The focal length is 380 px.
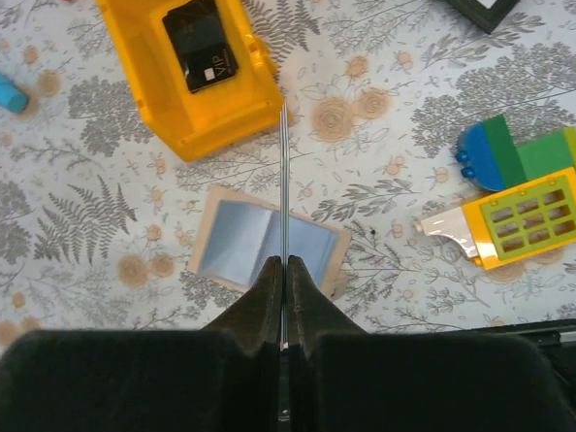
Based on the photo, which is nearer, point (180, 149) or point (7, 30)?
point (180, 149)

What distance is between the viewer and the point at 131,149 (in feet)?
1.416

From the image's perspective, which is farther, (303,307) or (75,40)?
(75,40)

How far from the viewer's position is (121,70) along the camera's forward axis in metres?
0.421

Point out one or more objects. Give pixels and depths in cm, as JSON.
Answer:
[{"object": "black credit card", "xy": [209, 66], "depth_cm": 39.3}, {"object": "open card holder", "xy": [265, 248], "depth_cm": 40.9}]

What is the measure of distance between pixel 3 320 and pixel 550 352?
0.650 meters

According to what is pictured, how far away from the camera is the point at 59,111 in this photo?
442 millimetres

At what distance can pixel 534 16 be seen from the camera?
338 mm

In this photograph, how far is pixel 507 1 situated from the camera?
1.058 feet

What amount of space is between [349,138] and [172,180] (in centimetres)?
20.0

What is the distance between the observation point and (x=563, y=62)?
0.338 meters

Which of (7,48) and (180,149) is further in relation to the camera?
(7,48)

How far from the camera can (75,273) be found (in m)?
0.469

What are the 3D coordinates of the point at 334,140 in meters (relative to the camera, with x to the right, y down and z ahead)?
(0.047, -0.077, 0.387)

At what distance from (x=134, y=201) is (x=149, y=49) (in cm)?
16.6

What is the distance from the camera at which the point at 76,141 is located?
1.456ft

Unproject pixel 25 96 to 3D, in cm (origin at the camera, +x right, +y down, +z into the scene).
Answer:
(-30.6, -13.9, 44.1)

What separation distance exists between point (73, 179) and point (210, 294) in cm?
21.5
